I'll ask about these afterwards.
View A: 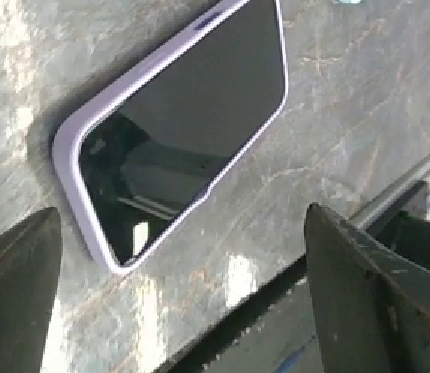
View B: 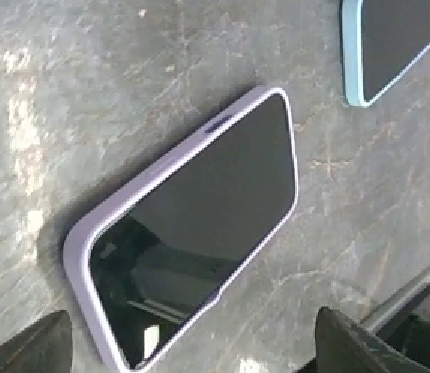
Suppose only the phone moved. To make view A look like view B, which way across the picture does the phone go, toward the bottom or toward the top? toward the bottom
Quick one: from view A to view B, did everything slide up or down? down
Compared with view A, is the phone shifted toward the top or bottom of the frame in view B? bottom
